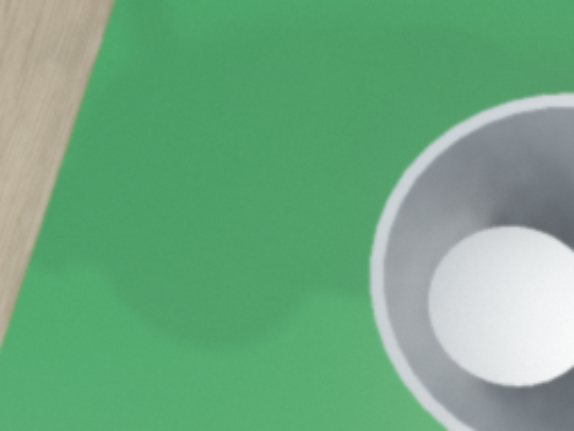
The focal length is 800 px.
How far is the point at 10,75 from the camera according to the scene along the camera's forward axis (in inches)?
41.30

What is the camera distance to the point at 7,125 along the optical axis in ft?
3.403

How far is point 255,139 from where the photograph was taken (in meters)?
0.324

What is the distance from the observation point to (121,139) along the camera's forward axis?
0.332 m

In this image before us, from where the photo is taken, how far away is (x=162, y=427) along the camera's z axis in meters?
0.310

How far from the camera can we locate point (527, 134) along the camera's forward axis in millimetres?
217

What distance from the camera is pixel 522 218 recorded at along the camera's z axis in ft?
0.951
